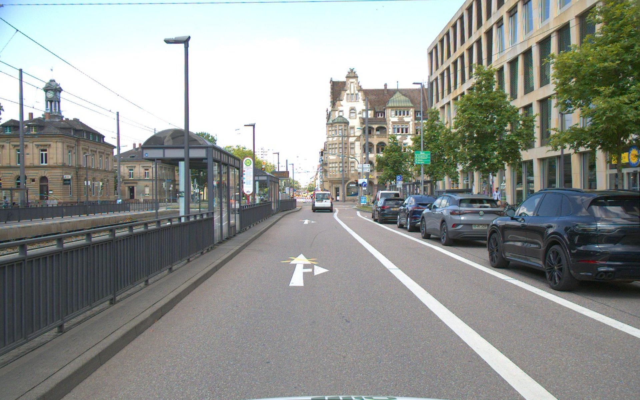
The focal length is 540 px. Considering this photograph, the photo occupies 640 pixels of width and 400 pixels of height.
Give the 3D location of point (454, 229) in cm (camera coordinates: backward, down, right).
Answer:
(-1643, 96, 394)

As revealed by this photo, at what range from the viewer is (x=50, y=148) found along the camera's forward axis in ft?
257

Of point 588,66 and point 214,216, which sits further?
point 588,66

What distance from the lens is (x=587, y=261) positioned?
8.43m

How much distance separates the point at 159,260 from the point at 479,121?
21.5 m

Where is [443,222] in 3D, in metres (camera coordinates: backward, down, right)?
(-17.22, 0.78, 3.79)

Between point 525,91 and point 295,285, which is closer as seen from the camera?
point 295,285

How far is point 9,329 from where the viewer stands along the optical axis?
14.5 ft

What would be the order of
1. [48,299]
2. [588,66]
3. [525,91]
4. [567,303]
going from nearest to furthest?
[48,299]
[567,303]
[588,66]
[525,91]

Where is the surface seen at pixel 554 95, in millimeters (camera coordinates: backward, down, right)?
(-16595, -2962, 7062)

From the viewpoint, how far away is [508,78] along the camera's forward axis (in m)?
41.7

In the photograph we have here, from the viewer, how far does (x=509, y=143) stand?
27.1 meters

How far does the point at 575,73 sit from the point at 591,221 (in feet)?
26.4

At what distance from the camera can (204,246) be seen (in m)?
12.6

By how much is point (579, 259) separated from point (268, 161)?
57.2 metres

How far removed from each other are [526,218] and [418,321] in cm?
507

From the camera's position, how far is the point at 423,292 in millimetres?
8556

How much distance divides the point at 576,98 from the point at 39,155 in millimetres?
79889

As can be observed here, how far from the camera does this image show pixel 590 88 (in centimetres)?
1541

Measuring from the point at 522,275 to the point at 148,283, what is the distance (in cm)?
707

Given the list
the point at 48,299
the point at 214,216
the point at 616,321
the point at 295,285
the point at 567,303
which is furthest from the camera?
the point at 214,216

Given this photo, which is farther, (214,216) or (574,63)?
(574,63)

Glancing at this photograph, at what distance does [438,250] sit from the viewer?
595 inches
